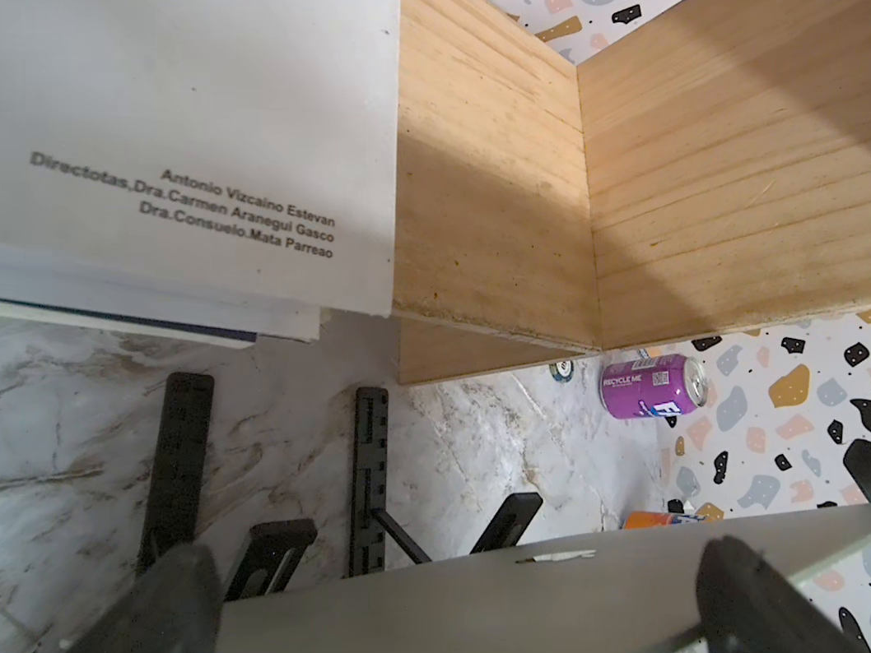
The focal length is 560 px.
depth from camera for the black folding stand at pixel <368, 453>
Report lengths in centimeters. around 44.6 cm
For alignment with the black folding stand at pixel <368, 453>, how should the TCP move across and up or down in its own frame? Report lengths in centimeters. 7.6 cm left and 24.5 cm down
